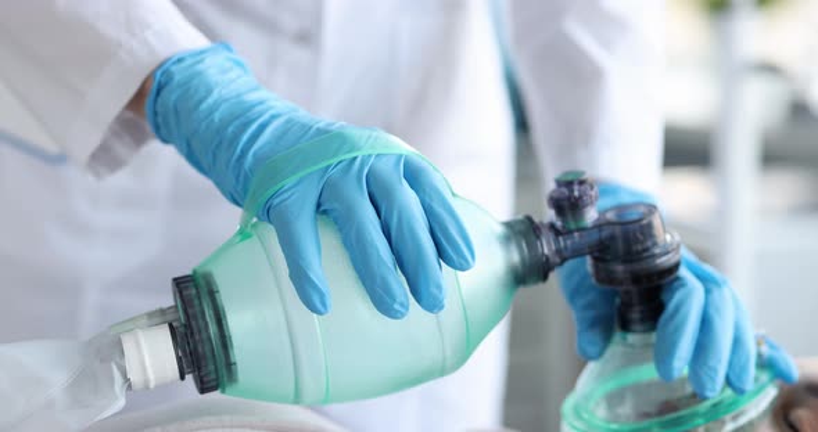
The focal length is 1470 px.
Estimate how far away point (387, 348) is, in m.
0.850
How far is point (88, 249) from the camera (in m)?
1.165
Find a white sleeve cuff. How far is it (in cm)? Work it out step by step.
Pixel: (111, 96)
Opposite edges: (81, 165), (169, 28)
Apparent span = √((169 − 81)² + (165 − 28)²) = 163 px
True span ≈ 11.1 cm
Depth = focal length × true span ÷ apparent span = 1470 × 11.1 ÷ 163 = 100.1 cm
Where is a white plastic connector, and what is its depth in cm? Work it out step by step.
Pixel: (150, 356)
Opposite edges: (146, 328), (154, 387)
Apparent span = √((154 − 146)² + (387 − 328)²) = 60 px
True span ≈ 3.2 cm
Depth = focal length × true span ÷ apparent span = 1470 × 3.2 ÷ 60 = 78.4 cm
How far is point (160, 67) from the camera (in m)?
0.977
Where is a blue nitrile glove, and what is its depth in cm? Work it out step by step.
Pixel: (340, 191)
Opposite edges: (157, 72), (465, 269)
Apparent span = √((465 − 157)² + (269 − 72)²) = 366 px
True span ≈ 21.2 cm
Depth = focal length × true span ÷ apparent span = 1470 × 21.2 ÷ 366 = 85.1 cm
